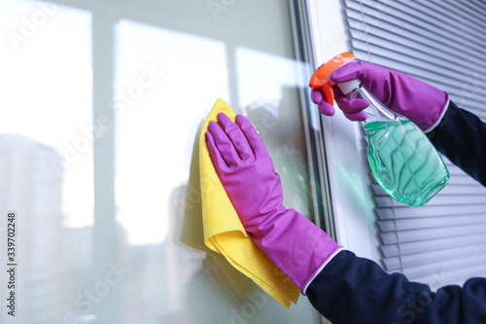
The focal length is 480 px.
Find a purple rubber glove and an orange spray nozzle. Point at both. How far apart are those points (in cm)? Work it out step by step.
Purple rubber glove: at (266, 200), depth ≈ 69.2 cm
Orange spray nozzle: at (326, 75), depth ≈ 77.0 cm
Offset across the image ≈ 21.6 cm
Depth offset = 77.0 - 69.2 = 7.8 cm
Distance = √(offset across the image² + depth offset²) = √(21.6² + 7.8²) = 23.0 cm
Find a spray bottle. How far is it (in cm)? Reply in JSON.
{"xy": [391, 142], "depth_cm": 74.7}
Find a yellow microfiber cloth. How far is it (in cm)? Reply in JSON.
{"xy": [232, 228], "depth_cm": 65.9}
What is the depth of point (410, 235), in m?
0.91
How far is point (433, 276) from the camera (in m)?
0.93
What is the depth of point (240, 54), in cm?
84.2
